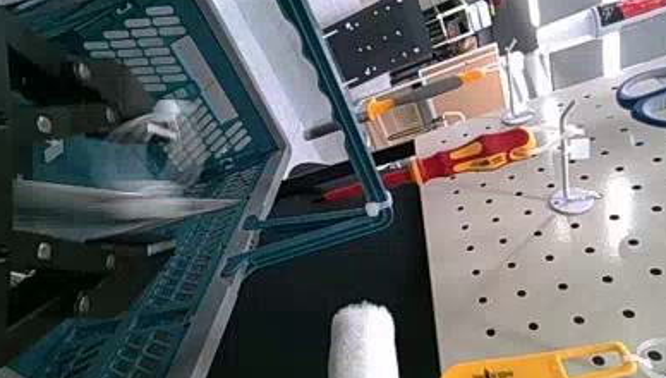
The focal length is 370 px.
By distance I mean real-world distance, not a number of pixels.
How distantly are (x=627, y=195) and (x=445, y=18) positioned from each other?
617.5 cm

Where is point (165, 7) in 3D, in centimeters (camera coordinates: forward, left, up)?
(32.2, 14.7, 15.9)

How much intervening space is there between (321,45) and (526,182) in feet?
0.94

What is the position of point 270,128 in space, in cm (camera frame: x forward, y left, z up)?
(38.0, 6.4, 6.3)

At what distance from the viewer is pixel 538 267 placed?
11.74 inches

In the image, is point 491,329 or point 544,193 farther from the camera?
point 544,193

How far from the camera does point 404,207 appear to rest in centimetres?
46.4

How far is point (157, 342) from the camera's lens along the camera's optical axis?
0.23 meters

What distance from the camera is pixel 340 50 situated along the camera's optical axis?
15.907ft

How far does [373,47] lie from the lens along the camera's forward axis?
15.826 ft

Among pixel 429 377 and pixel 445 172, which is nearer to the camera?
pixel 429 377

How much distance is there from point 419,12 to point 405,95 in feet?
15.61

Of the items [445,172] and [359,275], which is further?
[359,275]

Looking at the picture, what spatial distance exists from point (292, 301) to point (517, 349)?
0.752ft

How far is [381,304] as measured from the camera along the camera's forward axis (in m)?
0.35

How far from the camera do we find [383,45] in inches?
189.54

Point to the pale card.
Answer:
[119,205]

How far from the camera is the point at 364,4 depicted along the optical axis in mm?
4819
